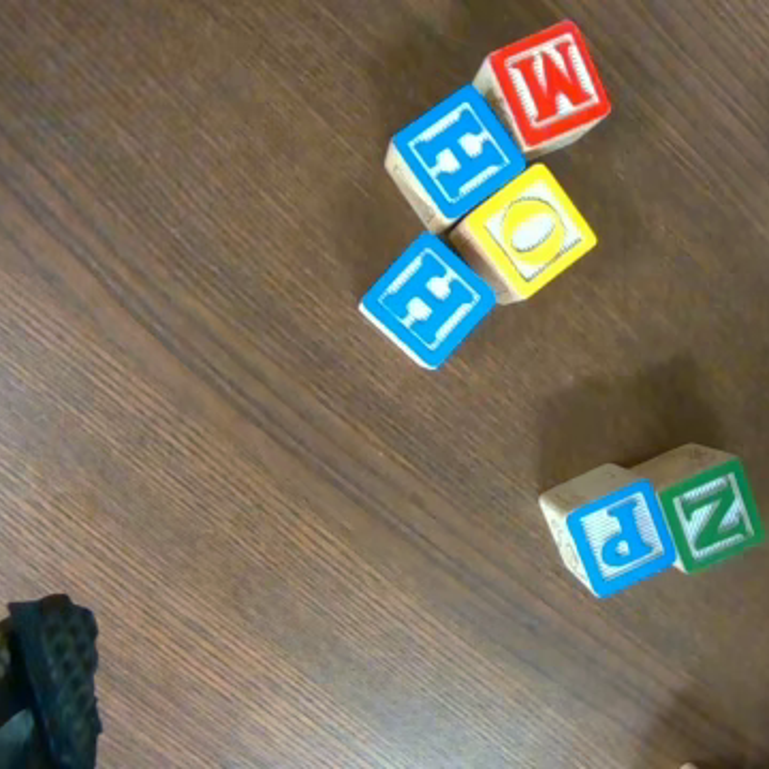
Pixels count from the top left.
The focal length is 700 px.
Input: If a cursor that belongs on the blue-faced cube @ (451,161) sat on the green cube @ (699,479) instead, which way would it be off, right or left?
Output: right
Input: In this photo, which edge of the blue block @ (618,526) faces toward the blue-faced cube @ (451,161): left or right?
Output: left
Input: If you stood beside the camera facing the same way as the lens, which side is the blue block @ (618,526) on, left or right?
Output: right
